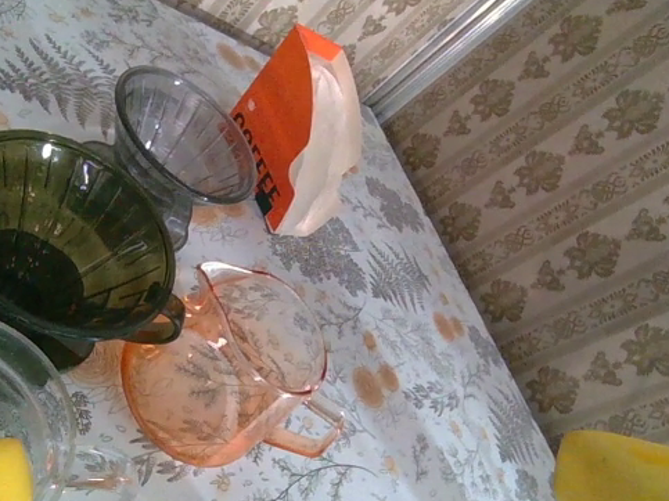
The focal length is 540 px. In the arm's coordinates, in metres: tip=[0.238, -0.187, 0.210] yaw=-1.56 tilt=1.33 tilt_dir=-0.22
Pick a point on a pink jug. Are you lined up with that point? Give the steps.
Pink jug: pixel (222, 385)
Going straight down, the gripper lands: below the picture
Gap right in the picture ≈ 0.118 m
Gap up in the picture ≈ 0.156 m
Picture right, in the arm's axes = (cos(yaw), sin(yaw)) = (cos(-1.56), sin(-1.56)) = (0.011, -1.000)
Picture up, in the arm's axes = (-sin(yaw), cos(yaw)) = (1.000, 0.011)
Move = gap right × picture right + gap up × picture up = 0.118 × (0.011, -1.000) + 0.156 × (1.000, 0.011) = (0.157, -0.116) m
New position = tip + move = (0.238, -0.187) + (0.157, -0.116) = (0.395, -0.303) m
Distance to move = √(0.157² + (-0.116)²) = 0.195 m
Lined up (within 0.02 m)? 0.195 ≥ 0.02, so no
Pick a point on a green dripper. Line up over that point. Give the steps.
Green dripper: pixel (57, 227)
Going straight down, the gripper lands: below the picture
Gap right in the picture ≈ -0.025 m
Gap up in the picture ≈ 0.169 m
Picture right, in the arm's axes = (cos(yaw), sin(yaw)) = (cos(-1.56), sin(-1.56)) = (0.011, -1.000)
Picture up, in the arm's axes = (-sin(yaw), cos(yaw)) = (1.000, 0.011)
Move = gap right × picture right + gap up × picture up = -0.025 × (0.011, -1.000) + 0.169 × (1.000, 0.011) = (0.169, 0.027) m
New position = tip + move = (0.238, -0.187) + (0.169, 0.027) = (0.407, -0.160) m
Distance to move = √(0.169² + 0.027²) = 0.171 m
Already lined up (within 0.02 m)? 0.171 ≥ 0.02, so no
